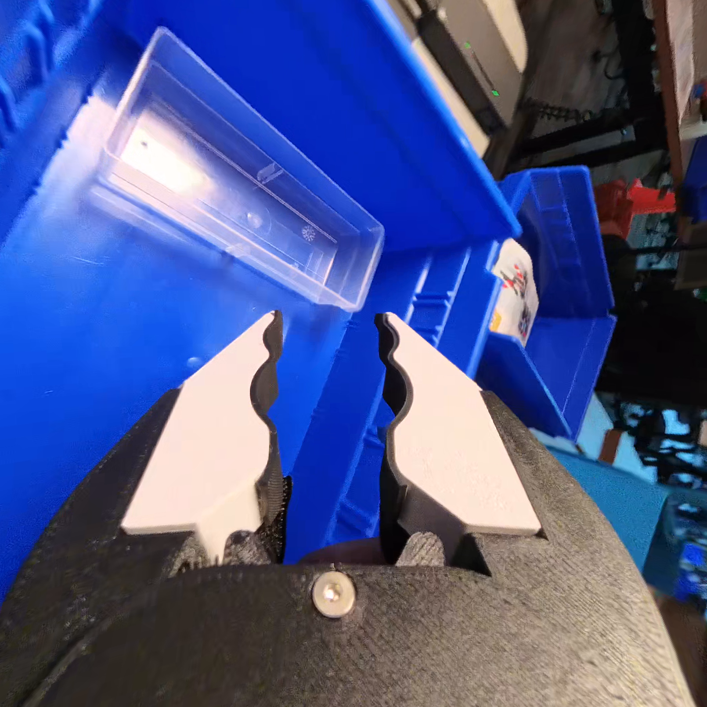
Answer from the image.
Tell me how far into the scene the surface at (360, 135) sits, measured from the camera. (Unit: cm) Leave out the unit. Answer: 17.7
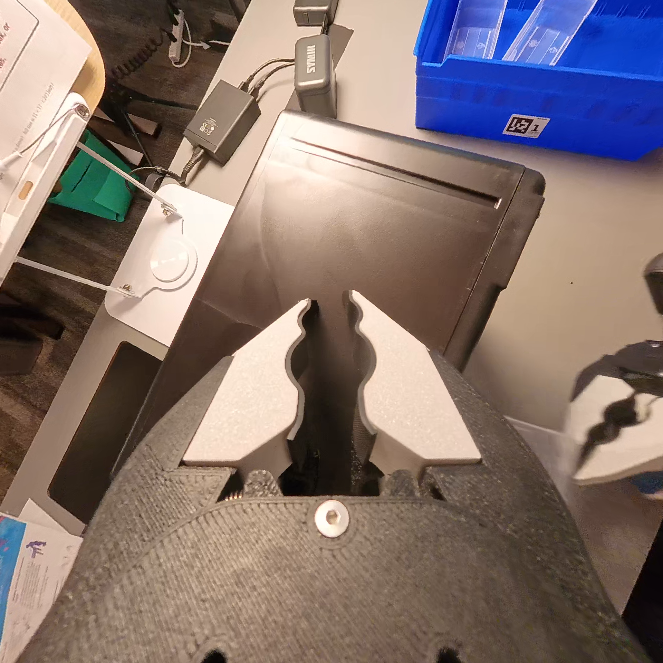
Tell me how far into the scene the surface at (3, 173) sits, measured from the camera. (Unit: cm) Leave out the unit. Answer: 25.8
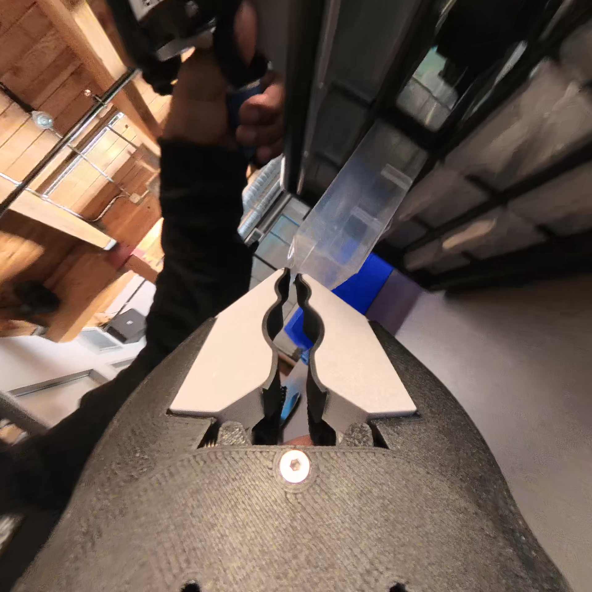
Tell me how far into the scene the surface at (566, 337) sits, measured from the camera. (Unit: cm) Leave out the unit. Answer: 13.5
